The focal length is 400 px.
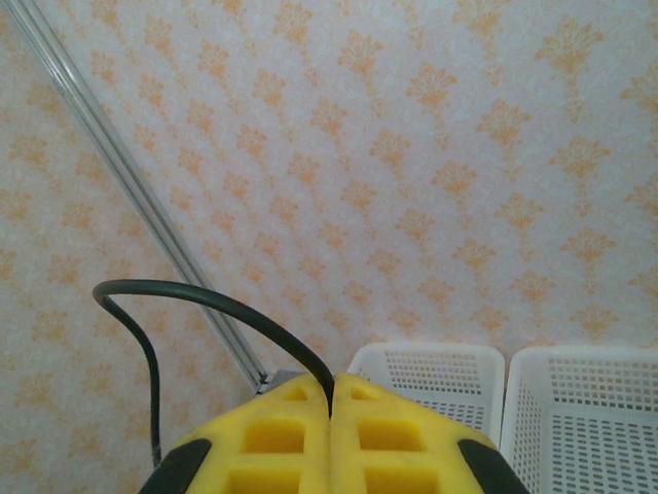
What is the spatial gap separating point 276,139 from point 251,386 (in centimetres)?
64.2

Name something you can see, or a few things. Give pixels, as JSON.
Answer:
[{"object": "black cable", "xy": [207, 298]}]

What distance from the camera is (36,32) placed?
63.5 centimetres

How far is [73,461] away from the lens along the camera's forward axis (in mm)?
642

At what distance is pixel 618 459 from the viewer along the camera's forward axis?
539 millimetres

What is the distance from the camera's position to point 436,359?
27.72 inches

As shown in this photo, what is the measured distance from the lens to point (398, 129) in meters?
0.520

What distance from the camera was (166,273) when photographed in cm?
81.9

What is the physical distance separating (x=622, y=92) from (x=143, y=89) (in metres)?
0.656

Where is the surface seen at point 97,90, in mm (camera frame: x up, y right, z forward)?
(264, -407, 686)

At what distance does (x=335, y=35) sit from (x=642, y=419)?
671 mm

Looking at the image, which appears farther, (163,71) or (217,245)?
(217,245)

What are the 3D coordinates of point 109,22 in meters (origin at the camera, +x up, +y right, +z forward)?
(0.333, -0.337, 0.599)

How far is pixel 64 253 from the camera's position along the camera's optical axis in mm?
659

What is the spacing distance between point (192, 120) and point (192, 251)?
29.8 centimetres

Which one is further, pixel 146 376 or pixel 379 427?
pixel 146 376

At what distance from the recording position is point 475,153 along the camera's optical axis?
1.639 ft
